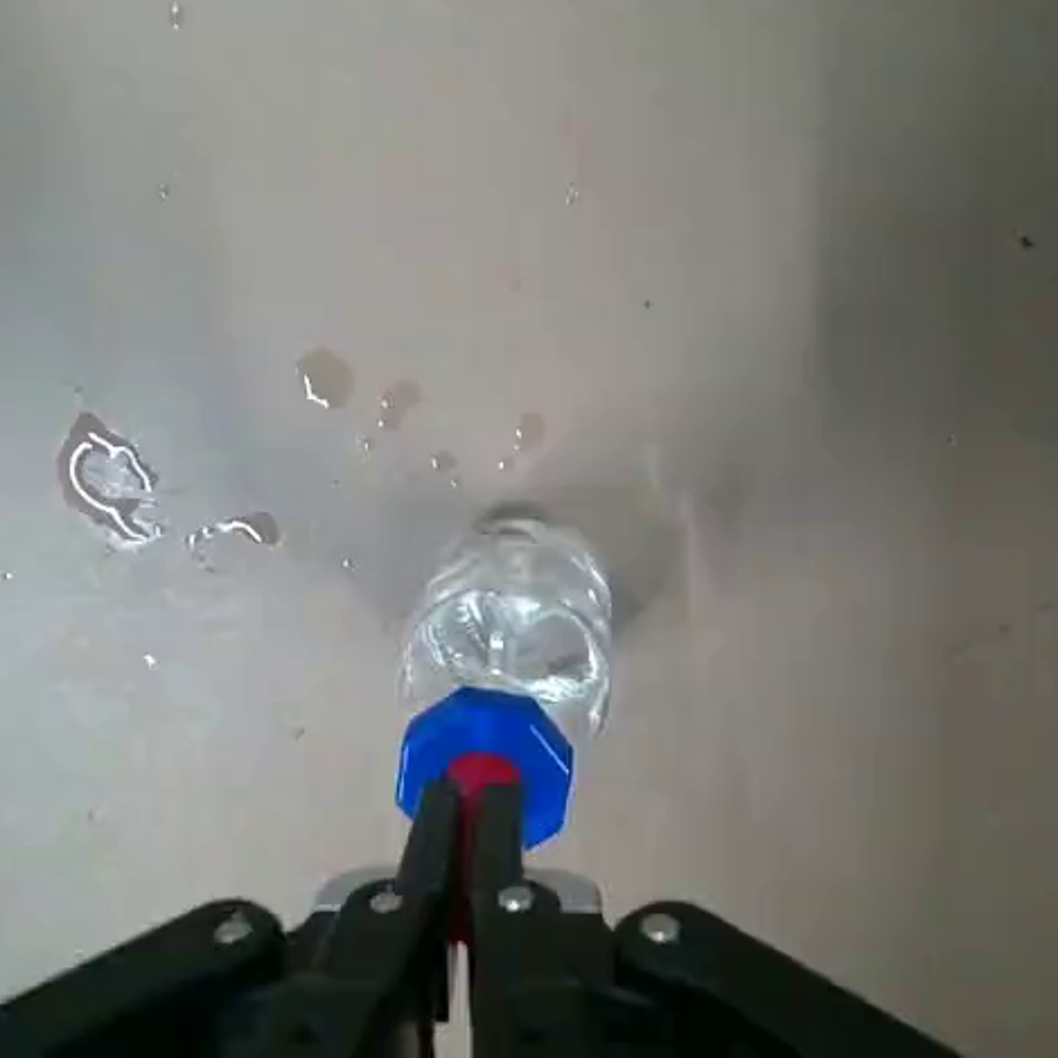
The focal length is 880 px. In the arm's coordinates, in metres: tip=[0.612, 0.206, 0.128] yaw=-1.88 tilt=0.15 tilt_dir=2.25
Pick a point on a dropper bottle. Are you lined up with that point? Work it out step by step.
Dropper bottle: at (501, 650)
Spot straight below the gripper: (507, 696)
Offset right in the picture ≈ -0.002 m
Offset up in the picture ≈ 0.009 m
Picture right, in the arm's axes = (cos(yaw), sin(yaw)) = (cos(-1.88), sin(-1.88)) = (-0.304, -0.953)
Picture up, in the arm's axes = (-sin(yaw), cos(yaw)) = (0.953, -0.304)
Move = offset right × picture right + offset up × picture up = -0.002 × (-0.304, -0.953) + 0.009 × (0.953, -0.304) = (0.009, -0.001) m
Goal = tip + move = (0.612, 0.206) + (0.009, -0.001) = (0.621, 0.205) m
Length of the move = √(0.009² + (-0.001)²) = 0.009 m
Lined up (within 0.02 m)? 0.009 < 0.02, so yes
